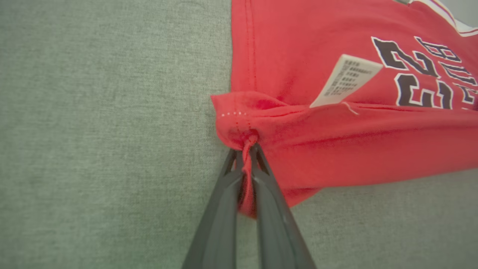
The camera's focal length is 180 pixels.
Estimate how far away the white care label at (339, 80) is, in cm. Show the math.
True size ≈ 3.8 cm
Edge pixels: (310, 105), (365, 59)
Size in the image = √((365 - 310)² + (105 - 59)²) = 72 px
Depth = focal length × true size / size in the image = 180 × 3.8 / 72 = 9.5 cm
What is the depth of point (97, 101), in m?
0.10
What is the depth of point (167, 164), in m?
0.10
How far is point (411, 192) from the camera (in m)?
0.13
